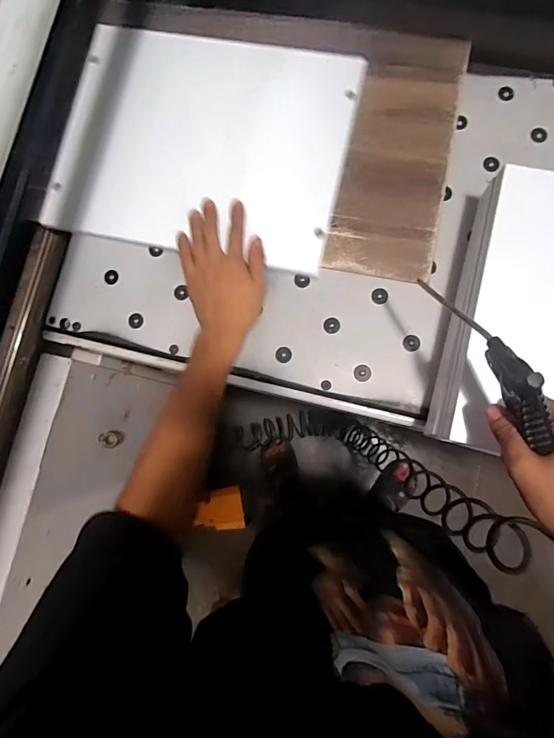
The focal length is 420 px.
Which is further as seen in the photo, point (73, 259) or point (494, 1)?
point (494, 1)

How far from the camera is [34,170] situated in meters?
0.595

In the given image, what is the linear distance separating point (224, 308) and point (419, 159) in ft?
1.041

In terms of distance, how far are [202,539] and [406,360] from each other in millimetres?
1188

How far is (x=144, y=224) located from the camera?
560 millimetres

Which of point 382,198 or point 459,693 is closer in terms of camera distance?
point 459,693

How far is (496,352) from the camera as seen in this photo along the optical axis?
1.178 feet

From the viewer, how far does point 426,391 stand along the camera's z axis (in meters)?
0.510

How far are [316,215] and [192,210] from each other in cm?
15.8

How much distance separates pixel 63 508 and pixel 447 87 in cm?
80.7

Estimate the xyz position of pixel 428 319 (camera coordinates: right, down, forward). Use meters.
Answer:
(0.186, -0.061, 0.518)

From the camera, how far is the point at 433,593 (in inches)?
13.48

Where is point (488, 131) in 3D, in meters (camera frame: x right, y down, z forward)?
(0.271, -0.305, 0.543)

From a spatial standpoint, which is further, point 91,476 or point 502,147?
point 91,476

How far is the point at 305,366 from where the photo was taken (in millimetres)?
532

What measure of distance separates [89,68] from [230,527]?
1.187 meters

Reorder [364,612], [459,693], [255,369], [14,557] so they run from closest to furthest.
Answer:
[459,693] < [364,612] < [255,369] < [14,557]

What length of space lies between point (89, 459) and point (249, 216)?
47.8 cm

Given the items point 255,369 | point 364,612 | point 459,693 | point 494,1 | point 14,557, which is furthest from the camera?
point 494,1

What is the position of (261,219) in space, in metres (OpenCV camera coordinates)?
(-0.019, -0.189, 0.534)

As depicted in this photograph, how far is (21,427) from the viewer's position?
59.5cm

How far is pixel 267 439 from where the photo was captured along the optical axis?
1.413 metres

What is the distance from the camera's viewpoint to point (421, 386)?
0.514m
